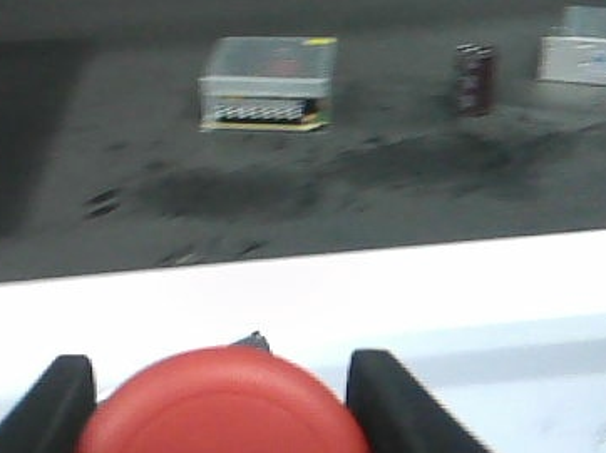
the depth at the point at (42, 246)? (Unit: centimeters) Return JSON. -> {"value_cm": 49.9}
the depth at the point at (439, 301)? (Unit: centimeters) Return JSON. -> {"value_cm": 42.1}
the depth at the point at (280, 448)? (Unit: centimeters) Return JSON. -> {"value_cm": 9.6}
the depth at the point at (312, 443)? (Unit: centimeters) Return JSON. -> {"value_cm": 9.7}
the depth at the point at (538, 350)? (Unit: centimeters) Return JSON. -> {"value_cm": 43.6}
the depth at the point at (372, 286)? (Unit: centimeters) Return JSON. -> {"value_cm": 43.0}
